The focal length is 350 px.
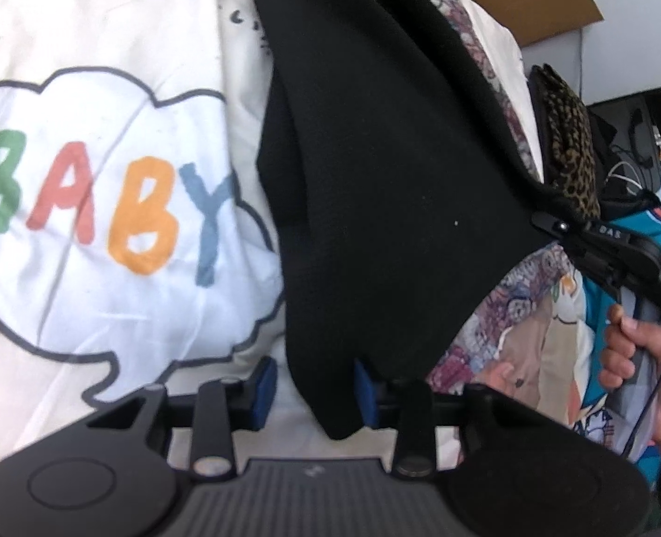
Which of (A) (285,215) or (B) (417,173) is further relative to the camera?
(B) (417,173)

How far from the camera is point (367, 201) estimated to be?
0.165 m

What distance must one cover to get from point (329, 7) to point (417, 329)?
19.8 cm

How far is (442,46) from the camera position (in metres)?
0.211

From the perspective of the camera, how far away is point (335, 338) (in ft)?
0.493

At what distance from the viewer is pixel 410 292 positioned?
18.5 cm

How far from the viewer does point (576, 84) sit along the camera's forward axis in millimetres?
464

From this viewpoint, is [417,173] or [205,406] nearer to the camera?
[205,406]

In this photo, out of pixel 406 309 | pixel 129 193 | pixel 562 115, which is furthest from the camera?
pixel 562 115

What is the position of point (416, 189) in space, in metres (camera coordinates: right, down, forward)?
(0.051, -0.046, 0.194)

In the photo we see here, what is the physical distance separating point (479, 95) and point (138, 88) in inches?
9.53

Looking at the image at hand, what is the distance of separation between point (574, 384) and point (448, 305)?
15.20 inches

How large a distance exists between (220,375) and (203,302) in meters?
0.032

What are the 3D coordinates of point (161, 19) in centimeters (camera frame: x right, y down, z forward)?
(-7.8, -12.0, 11.6)

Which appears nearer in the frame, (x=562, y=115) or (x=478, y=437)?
(x=478, y=437)

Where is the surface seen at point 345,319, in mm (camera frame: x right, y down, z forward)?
(7, 23, 154)

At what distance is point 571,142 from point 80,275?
0.531 meters

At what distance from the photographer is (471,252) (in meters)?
0.228

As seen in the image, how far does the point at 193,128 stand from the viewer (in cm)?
13.1

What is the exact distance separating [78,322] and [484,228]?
26.0 cm

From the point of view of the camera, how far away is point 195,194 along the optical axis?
0.131m

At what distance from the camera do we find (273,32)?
143 millimetres

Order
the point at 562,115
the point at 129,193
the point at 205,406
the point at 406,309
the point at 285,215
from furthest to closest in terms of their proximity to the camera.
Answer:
the point at 562,115 > the point at 406,309 > the point at 285,215 > the point at 129,193 > the point at 205,406
